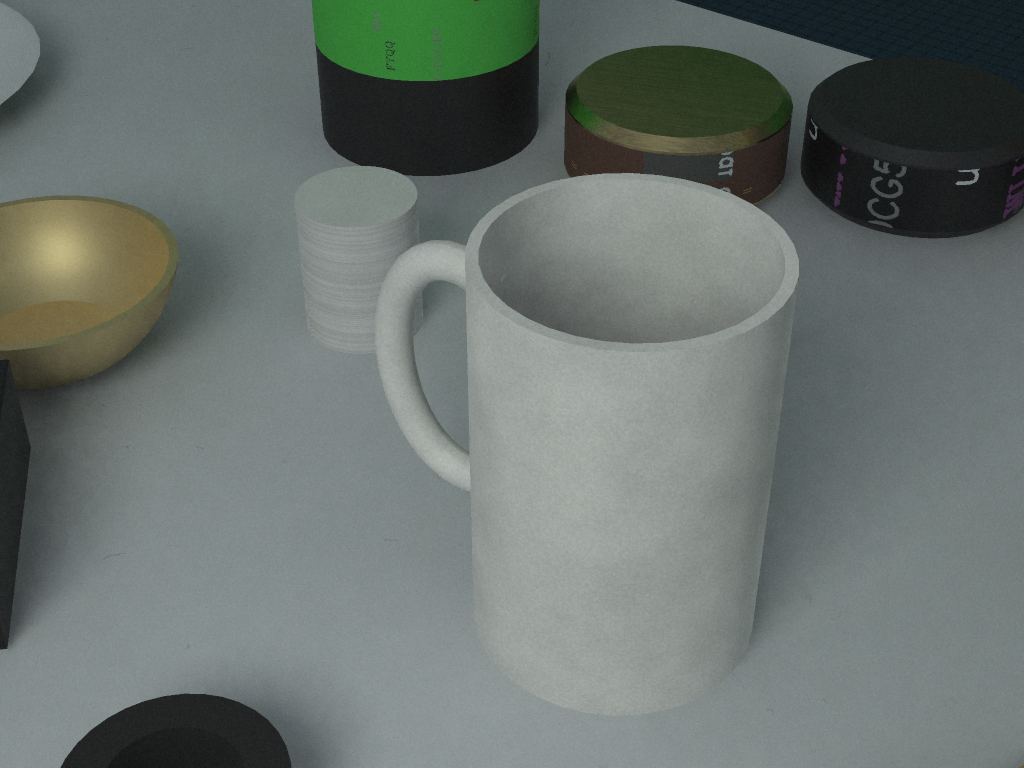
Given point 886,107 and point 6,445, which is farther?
point 886,107

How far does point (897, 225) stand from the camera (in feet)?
1.788

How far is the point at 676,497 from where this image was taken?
0.332 meters

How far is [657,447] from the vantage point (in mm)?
322

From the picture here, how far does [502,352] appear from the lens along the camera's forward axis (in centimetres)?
32.3

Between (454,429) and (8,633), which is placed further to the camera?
(454,429)

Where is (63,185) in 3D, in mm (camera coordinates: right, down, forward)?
(-172, -76, 582)

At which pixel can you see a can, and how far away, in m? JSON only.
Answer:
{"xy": [916, 147], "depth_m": 0.532}

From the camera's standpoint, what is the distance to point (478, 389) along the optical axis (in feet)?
1.119

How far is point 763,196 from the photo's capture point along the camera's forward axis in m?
0.563

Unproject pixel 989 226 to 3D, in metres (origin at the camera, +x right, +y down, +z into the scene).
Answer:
(0.172, -0.057, 0.548)

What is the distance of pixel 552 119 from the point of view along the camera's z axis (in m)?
0.625

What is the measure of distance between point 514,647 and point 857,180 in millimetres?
251

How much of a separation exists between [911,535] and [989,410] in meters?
0.067

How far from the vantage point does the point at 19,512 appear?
0.426 metres

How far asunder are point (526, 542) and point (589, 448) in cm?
3.7

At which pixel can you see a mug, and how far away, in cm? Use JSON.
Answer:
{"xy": [609, 432], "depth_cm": 32.0}

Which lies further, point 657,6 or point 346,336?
point 657,6
